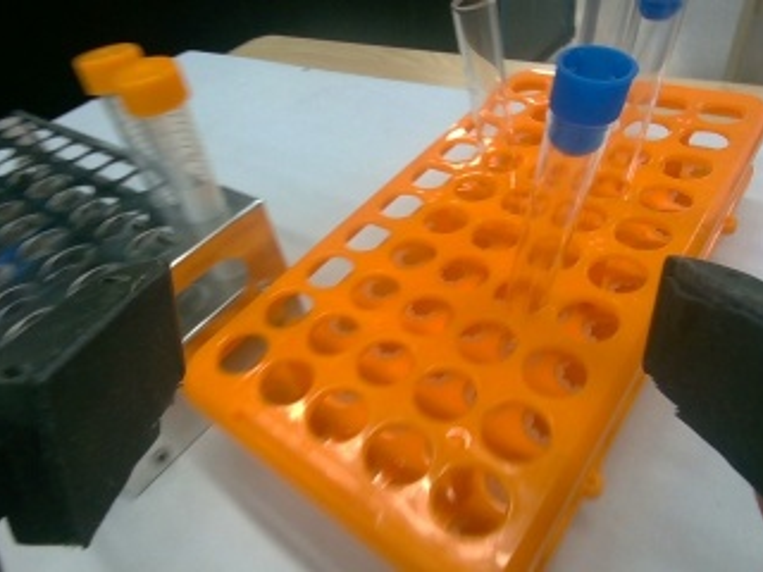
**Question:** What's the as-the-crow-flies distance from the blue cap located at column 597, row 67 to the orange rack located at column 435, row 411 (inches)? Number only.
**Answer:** 3.8

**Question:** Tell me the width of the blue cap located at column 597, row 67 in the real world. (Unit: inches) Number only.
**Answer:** 0.6

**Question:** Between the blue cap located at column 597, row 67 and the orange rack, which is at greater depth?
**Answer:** orange rack

